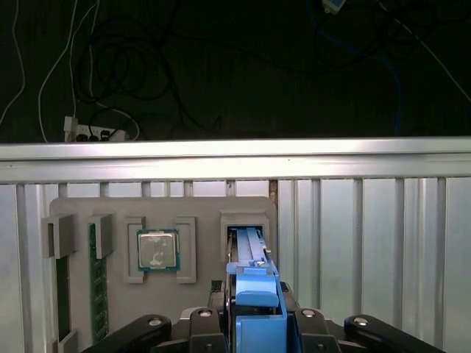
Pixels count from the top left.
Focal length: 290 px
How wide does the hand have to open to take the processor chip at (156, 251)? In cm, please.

3.6 cm.

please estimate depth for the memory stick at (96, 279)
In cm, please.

25.4 cm.

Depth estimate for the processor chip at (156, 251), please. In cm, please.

25.7 cm.

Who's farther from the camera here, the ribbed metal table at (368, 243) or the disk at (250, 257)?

The ribbed metal table.

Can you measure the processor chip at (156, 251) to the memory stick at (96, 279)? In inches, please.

2.3 in.

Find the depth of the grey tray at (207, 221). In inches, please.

10.5 in.

